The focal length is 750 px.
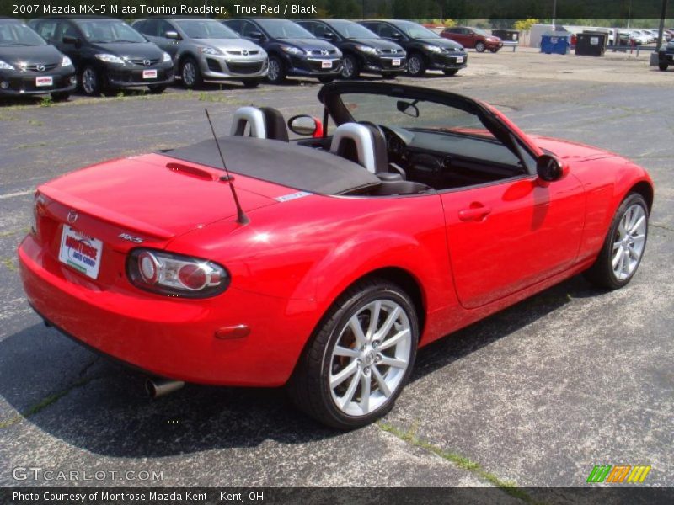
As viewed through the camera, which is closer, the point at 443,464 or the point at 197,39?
the point at 443,464

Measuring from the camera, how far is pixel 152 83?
15383 mm

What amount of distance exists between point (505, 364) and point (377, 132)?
1.36 meters

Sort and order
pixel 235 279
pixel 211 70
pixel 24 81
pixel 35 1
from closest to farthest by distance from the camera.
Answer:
pixel 235 279
pixel 24 81
pixel 211 70
pixel 35 1

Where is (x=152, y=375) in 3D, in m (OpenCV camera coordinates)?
(-0.70, 0.46, 2.84)

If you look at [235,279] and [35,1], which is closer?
[235,279]

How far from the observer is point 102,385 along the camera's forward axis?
138 inches

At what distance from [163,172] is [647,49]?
55.3 m

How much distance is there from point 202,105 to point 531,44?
1858 inches

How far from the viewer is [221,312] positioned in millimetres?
2725

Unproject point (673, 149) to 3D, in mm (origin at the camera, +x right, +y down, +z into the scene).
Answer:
(4772, -1463, 10703)

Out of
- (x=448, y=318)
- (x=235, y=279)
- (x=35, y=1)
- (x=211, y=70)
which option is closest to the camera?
(x=235, y=279)

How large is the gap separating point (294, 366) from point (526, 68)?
27172mm

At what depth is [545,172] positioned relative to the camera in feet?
13.0

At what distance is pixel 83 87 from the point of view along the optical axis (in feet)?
50.9

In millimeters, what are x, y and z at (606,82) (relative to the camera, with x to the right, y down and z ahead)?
(7817, -4955, 21922)

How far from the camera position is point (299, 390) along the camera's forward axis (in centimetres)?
302

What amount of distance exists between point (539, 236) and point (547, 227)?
8 cm

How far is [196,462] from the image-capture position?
9.59ft

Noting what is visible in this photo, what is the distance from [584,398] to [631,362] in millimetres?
562

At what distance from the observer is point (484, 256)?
12.0 ft

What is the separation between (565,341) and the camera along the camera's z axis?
13.8 ft

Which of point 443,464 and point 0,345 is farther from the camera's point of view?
point 0,345
